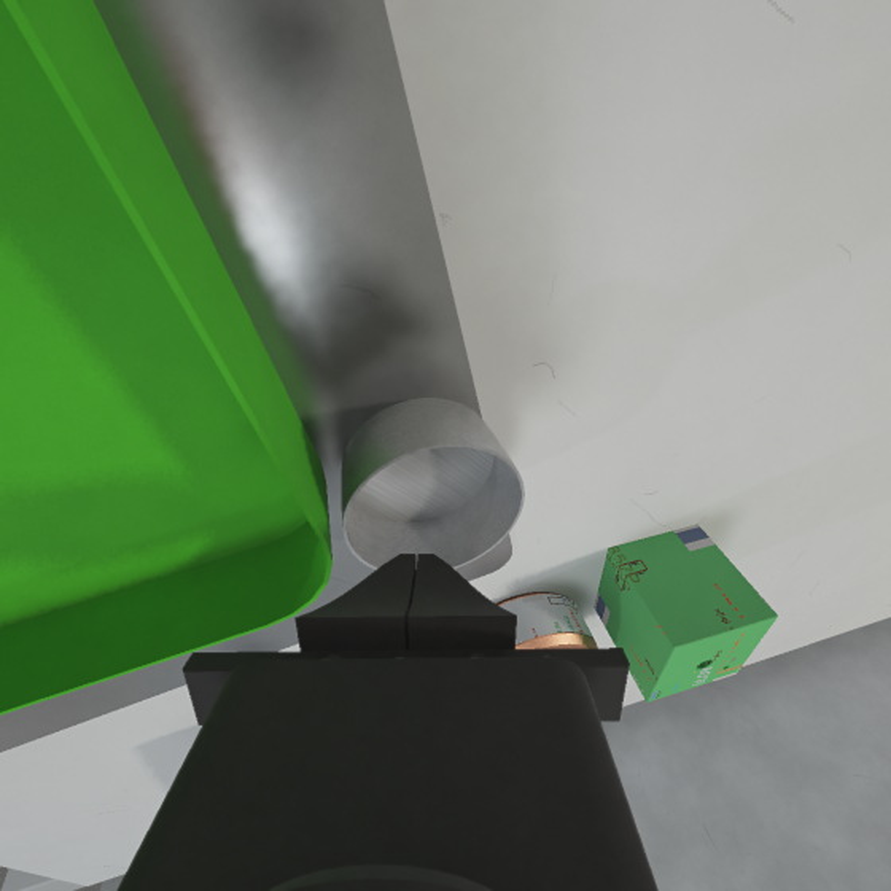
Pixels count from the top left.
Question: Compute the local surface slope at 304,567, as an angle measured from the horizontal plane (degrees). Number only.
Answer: 90

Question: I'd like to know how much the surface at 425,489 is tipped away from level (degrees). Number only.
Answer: 0

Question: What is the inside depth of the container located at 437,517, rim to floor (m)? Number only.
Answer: 0.027

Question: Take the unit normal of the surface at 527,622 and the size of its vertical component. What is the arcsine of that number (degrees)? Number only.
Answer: 0

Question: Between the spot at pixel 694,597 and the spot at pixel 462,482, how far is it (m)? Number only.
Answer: 0.148

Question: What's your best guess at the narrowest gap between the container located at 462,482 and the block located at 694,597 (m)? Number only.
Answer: 0.110

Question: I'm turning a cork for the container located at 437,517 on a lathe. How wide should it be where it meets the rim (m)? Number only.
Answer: 0.067

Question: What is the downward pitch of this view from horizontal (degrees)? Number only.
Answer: 49

